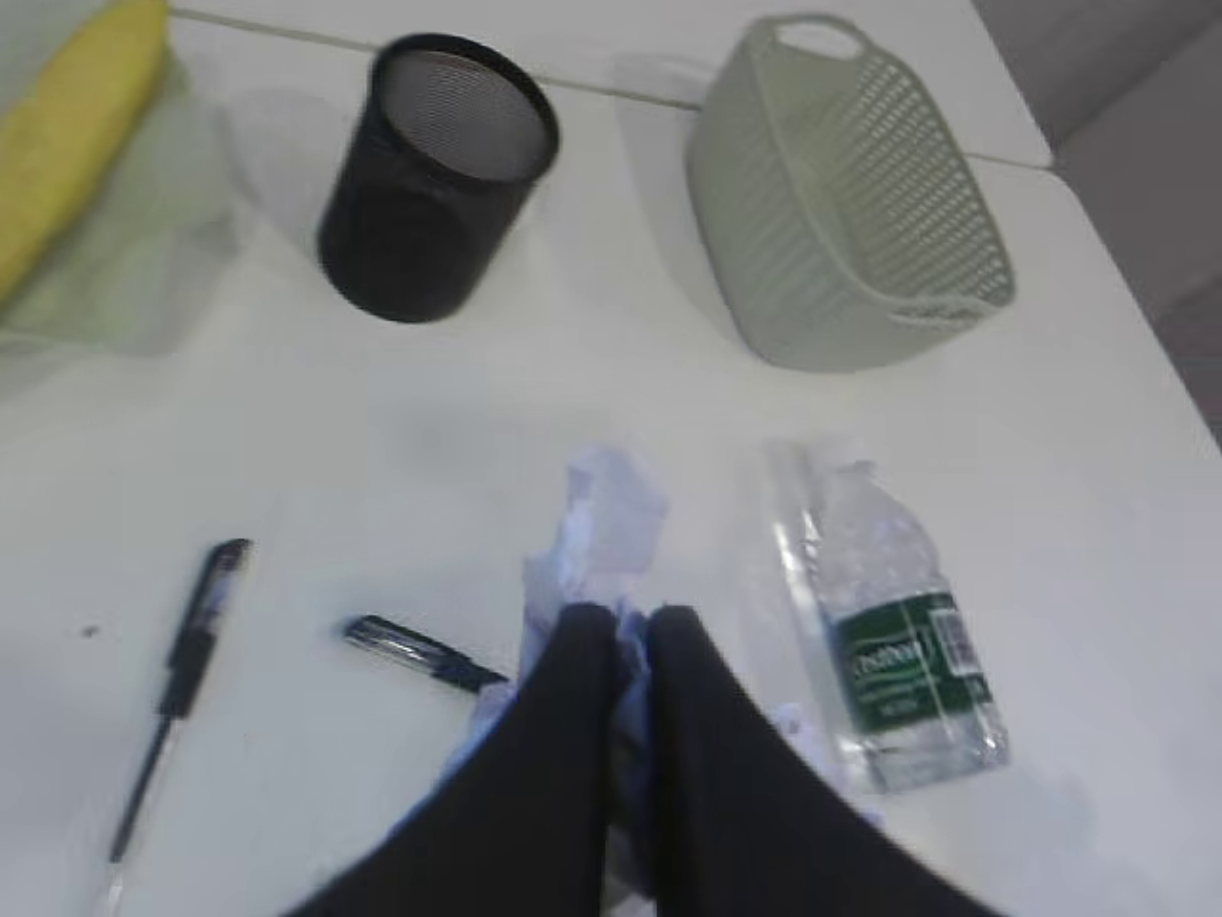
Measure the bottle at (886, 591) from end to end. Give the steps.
Real size ≈ 15.6 cm
Endpoints: (854, 462), (934, 781)
Size in pixels = √((934 − 854)² + (781 − 462)²) = 329 px
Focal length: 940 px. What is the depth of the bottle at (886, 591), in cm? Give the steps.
Distance from the camera = focal length × real size / size in pixels = 940 × 15.6 / 329 = 44.6 cm
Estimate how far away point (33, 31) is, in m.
0.382
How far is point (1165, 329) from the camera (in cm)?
178.7
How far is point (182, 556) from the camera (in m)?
0.352
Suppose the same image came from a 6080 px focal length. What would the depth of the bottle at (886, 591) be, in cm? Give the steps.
Distance from the camera = focal length × real size / size in pixels = 6080 × 15.6 / 329 = 288.3 cm
